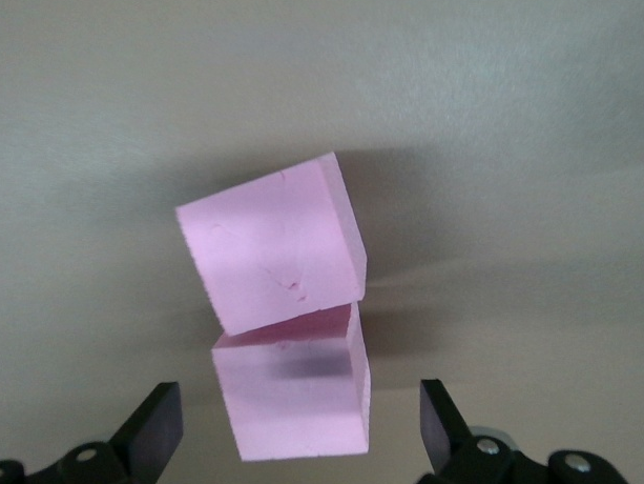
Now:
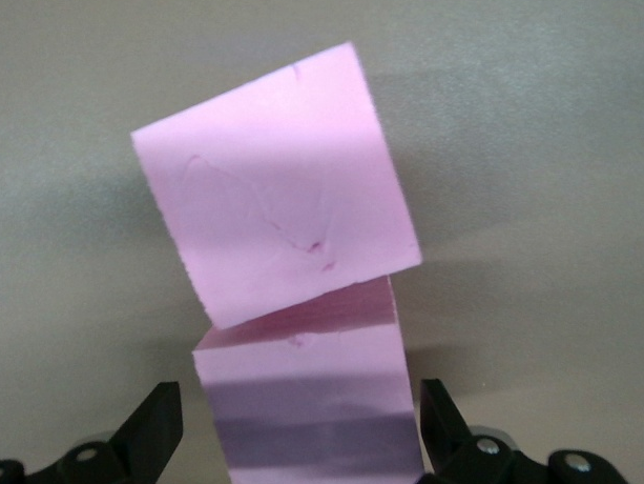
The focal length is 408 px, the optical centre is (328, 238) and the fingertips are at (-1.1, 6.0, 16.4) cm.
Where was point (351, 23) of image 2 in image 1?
[330, 114]
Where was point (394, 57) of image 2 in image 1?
[362, 139]
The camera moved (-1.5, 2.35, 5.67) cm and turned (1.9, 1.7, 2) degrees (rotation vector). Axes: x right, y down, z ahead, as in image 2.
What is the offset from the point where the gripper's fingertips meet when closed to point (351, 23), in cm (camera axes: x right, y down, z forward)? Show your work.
Same point in image 1: (330, 114)
Lens distortion: small
Without the rotation = (330, 114) rotated by (-1.9, -1.7, -2) degrees = (314, 129)
Disparity in y = 129 - 23 = 106 px
Pixels from centre = 129 - 238 = -109 px
Depth = (focal length * move down - pixels from centre * move ahead) / disparity = (408 * 2.35 - (-109) * 5.67) / 106 = (958.8 - (-618.03)) / 106 = 1576.83 / 106 = 14.9 cm
Right of the camera = (x - centre x) * depth / focal length = (351 - 328) * 14.9 / 408 = 0.8 cm
Down from the camera = (y - centre y) * depth / focal length = (23 - 238) * 14.9 / 408 = -7.9 cm
Offset = (right, down, depth) - fingertips = (0.8, -7.9, 14.9) - (-1.1, 6.0, 16.4) = (1.9, -13.9, -1.5) cm
Between the fingers? no
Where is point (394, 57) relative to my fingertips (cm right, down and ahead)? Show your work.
Same point in image 1: (362, 139)
Lens distortion: small
Without the rotation = (362, 139) rotated by (-1.9, -1.7, -2) degrees = (346, 152)
Disparity in y = 152 - 57 = 95 px
Pixels from centre = 152 - 238 = -86 px
Depth = (focal length * move down - pixels from centre * move ahead) / disparity = (408 * 2.35 - (-86) * 5.67) / 95 = (958.8 - (-487.62)) / 95 = 1446.42 / 95 = 15.2 cm
Right of the camera = (x - centre x) * depth / focal length = (394 - 328) * 15.2 / 408 = 2.5 cm
Down from the camera = (y - centre y) * depth / focal length = (57 - 238) * 15.2 / 408 = -6.7 cm
Offset = (right, down, depth) - fingertips = (2.5, -6.7, 15.2) - (-1.1, 6.0, 16.4) = (3.6, -12.7, -1.2) cm
Between the fingers? no
